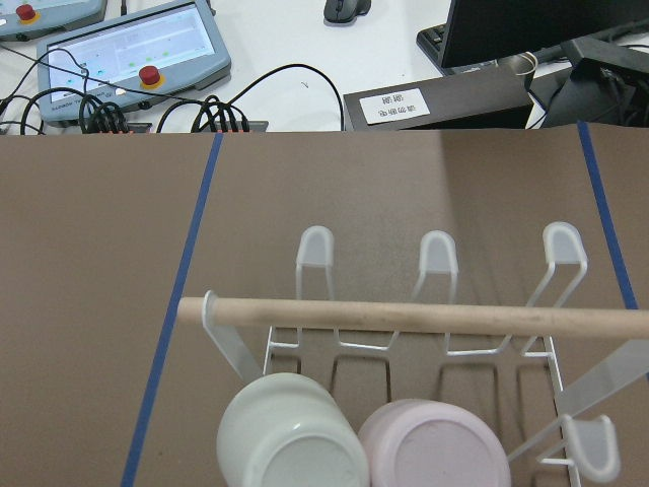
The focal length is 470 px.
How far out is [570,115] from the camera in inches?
23.74

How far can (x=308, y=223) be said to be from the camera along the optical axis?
0.466m

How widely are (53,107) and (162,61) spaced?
6.98 inches

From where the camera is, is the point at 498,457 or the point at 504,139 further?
the point at 504,139

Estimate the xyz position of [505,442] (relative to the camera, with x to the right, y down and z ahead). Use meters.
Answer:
(0.133, 0.149, 0.347)

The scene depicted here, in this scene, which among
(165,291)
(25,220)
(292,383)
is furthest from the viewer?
(25,220)

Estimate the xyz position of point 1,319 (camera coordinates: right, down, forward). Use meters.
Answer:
(-0.301, 0.072, 0.433)

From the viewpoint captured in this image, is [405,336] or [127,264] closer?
[405,336]

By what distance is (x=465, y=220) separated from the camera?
0.455 metres

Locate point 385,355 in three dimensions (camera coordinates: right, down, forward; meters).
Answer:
(0.050, 0.094, 0.387)

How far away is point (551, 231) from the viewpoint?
0.258m

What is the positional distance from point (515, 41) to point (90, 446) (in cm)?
56.9

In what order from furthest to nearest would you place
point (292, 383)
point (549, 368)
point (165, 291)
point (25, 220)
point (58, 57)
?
point (58, 57), point (25, 220), point (165, 291), point (549, 368), point (292, 383)

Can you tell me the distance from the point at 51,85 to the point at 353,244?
1.958 ft

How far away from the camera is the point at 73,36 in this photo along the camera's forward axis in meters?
0.802

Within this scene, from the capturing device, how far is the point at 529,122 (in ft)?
2.124

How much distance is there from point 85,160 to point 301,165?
0.818ft

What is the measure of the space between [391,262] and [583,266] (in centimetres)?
19.8

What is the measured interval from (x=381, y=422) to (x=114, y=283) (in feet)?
1.051

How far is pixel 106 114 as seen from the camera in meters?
0.636

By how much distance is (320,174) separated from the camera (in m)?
0.499

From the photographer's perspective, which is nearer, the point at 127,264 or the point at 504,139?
the point at 127,264

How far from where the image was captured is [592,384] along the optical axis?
0.990 ft
